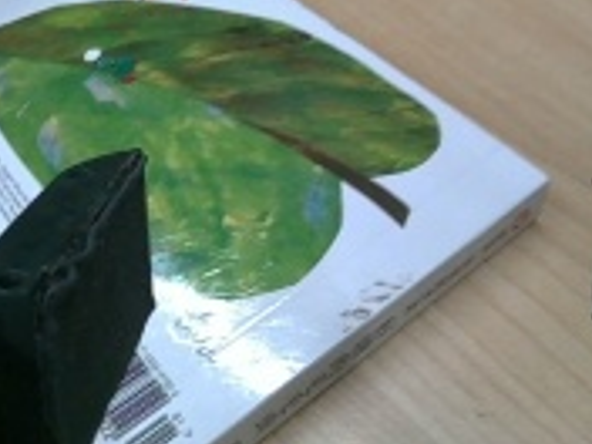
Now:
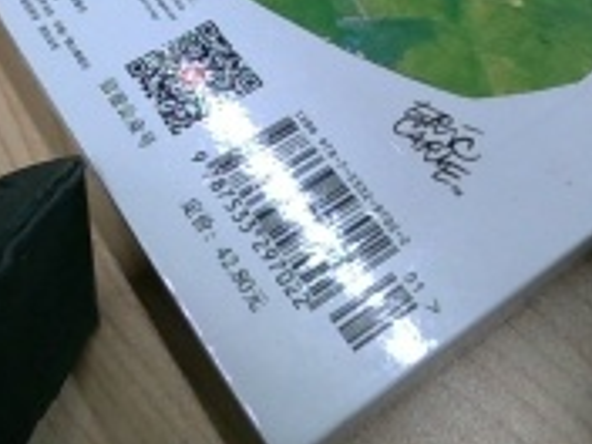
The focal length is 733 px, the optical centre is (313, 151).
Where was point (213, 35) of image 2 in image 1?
hidden
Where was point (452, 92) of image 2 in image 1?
[215, 297]
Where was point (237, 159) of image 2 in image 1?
hidden
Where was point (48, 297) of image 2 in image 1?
on the gripper
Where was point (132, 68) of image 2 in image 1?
hidden
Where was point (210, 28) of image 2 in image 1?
hidden
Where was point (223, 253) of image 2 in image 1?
hidden
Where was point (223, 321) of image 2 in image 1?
out of view
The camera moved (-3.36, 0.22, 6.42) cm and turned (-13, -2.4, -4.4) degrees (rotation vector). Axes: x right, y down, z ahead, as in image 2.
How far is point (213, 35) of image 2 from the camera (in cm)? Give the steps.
Match in image 1: hidden, so can't triangulate
Estimated depth ≈ 9.8 cm
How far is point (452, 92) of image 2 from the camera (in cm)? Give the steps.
Match in image 1: (215, 297)
Lens distortion: small
Without the rotation = (215, 297) rotated by (13, 2.4, 4.4) degrees = (243, 122)
Parallax in x = 243 - 452 = -209 px
Pixels from centre = 243 - 313 = -70 px
Depth = (focal length * move right - pixels from centre * move ahead) / parallax = (733 * (-3.36) - (-70) * 6.42) / (-209) = (-2462.88 - (-449.4)) / (-209) = -2013.48 / (-209) = 9.6 cm
